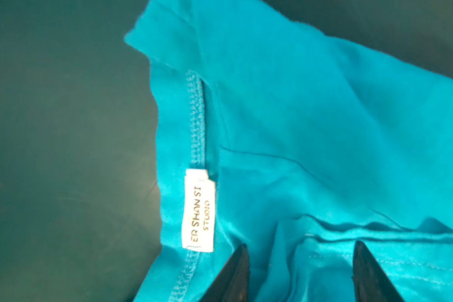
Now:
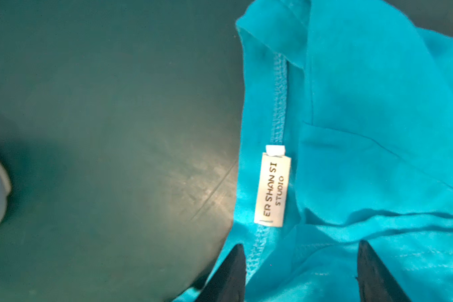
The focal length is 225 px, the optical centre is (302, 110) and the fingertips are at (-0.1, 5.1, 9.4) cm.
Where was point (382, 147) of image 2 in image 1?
[306, 171]
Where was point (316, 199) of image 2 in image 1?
[241, 226]
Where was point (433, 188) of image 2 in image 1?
[361, 214]
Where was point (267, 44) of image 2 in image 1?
[166, 63]
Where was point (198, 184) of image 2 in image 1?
[118, 209]
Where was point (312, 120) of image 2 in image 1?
[229, 145]
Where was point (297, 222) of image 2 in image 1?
[226, 248]
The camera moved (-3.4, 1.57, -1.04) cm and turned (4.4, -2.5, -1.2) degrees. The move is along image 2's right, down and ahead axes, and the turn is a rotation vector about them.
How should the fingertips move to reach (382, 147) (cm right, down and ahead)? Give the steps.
Match in image 1: (306, 171)
Lens distortion: small
Corrected for the turn = (306, 171) rotated by (-4.4, 2.5, 1.2) degrees = (315, 190)
Parallax in x = 315 − 382 = -67 px
Pixels from centre = 315 − 302 = 13 px
Depth = (focal length × move right − pixels from centre × move ahead) ÷ parallax = (225 × (-3.4) − 13 × (-1.04)) ÷ (-67) = (-765 − (-13.52)) ÷ (-67) = -751.48 ÷ (-67) = 11.2 cm
Right of the camera = (x − centre x) × depth ÷ focal length = (382 − 302) × 11.2 ÷ 225 = 4.0 cm
Down from the camera = (y − centre y) × depth ÷ focal length = (147 − 110) × 11.2 ÷ 225 = 1.8 cm
From the fingertips = (right, down, depth) − fingertips = (4.0, 1.8, 11.2) − (-0.1, 5.1, 9.4) = (4.1, -3.3, 1.8) cm
Between the fingers? no
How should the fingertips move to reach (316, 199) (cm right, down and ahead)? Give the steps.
Match in image 1: (241, 226)
Lens distortion: small
Corrected for the turn = (241, 226) rotated by (-4.4, 2.5, 1.2) degrees = (246, 246)
Parallax in x = 246 − 316 = -70 px
Pixels from centre = 246 − 302 = -56 px
Depth = (focal length × move right − pixels from centre × move ahead) ÷ parallax = (225 × (-3.4) − (-56) × (-1.04)) ÷ (-70) = (-765 − 58.24) ÷ (-70) = -823.24 ÷ (-70) = 11.8 cm
Right of the camera ≈ 0.7 cm
Down from the camera ≈ 4.4 cm
From the fingertips = (right, down, depth) − fingertips = (0.7, 4.4, 11.8) − (-0.1, 5.1, 9.4) = (0.8, -0.7, 2.4) cm
Between the fingers? no
